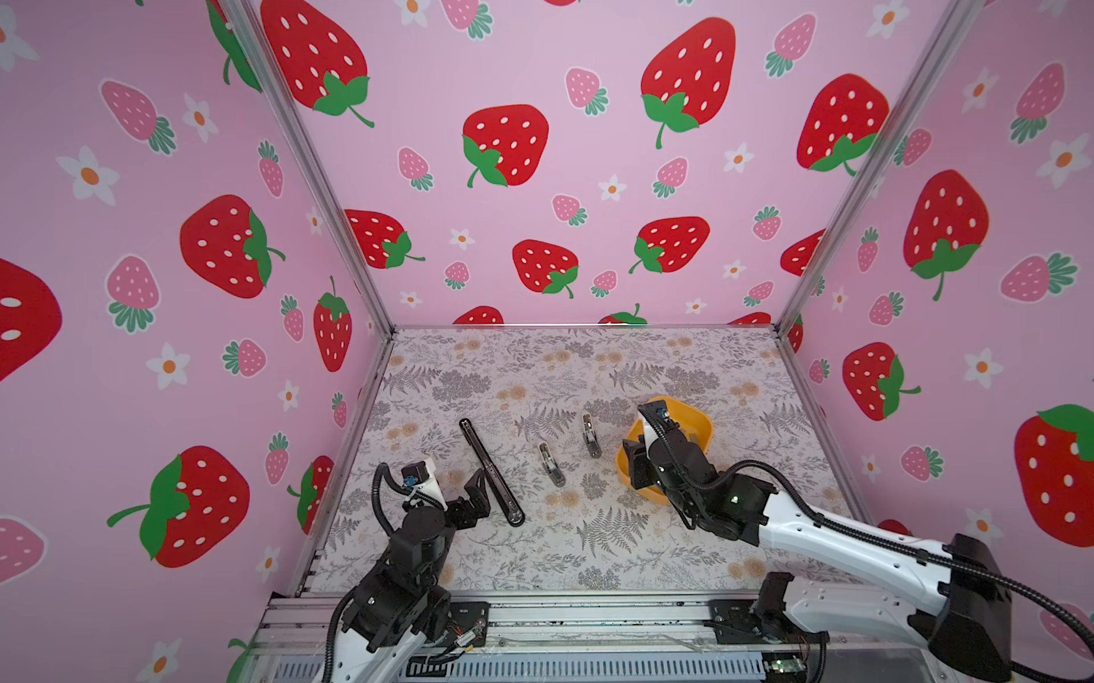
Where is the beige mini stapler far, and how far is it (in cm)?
(590, 436), 98.7 cm
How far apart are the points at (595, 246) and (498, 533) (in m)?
0.726
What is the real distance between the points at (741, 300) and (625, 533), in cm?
75.6
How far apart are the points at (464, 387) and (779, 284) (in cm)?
91.0
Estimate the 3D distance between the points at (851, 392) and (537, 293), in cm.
82.6
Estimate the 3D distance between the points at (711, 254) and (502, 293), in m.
0.577
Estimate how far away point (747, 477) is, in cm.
57.0
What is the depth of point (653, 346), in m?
1.199
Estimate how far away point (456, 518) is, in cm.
69.4
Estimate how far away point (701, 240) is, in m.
1.059
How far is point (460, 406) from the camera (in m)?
1.068
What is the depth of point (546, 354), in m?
1.180
